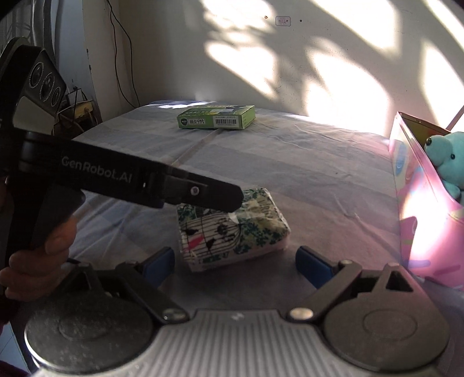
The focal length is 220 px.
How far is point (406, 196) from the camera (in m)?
0.166
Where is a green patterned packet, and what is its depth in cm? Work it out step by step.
Location: (215, 238)
Edge pixels: (181, 240), (283, 216)
Apparent span = sqrt((283 - 181)**2 + (240 - 216)**2) = 105 px
Physical span ~ 6.9 cm
Depth = focal length * physical span / apparent span = 220 * 6.9 / 105 = 14.5 cm
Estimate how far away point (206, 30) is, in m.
0.410
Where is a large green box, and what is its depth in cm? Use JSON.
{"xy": [208, 115], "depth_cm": 33.8}
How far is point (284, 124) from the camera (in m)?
0.371
